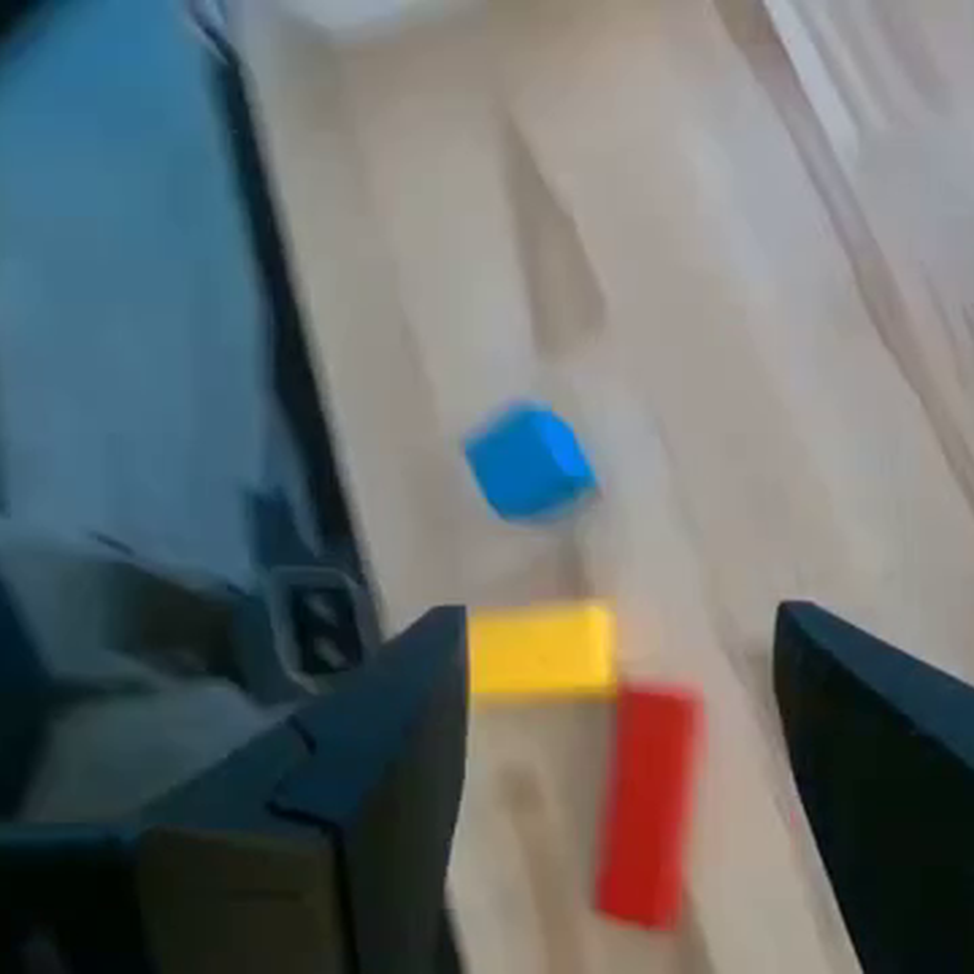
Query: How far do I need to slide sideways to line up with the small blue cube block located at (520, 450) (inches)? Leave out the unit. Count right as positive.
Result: -0.8
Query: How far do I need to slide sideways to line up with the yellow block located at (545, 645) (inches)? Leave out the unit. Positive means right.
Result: -0.5
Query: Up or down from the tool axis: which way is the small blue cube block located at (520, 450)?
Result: down
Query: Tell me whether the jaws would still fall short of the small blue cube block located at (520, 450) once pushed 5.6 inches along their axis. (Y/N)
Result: Y.
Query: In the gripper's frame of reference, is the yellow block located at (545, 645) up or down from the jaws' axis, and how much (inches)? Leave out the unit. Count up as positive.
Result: -4.1
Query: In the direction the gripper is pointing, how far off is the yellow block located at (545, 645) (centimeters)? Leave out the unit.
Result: 17.4
